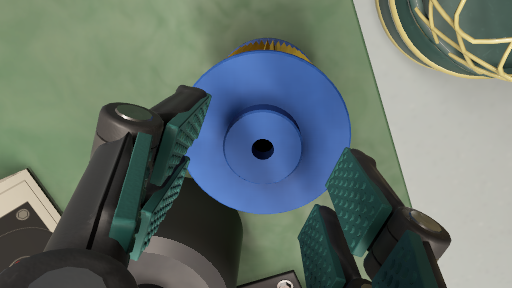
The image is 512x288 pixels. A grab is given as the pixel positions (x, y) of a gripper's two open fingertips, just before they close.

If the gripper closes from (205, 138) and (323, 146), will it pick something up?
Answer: Yes

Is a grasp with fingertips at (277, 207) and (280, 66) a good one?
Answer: Yes

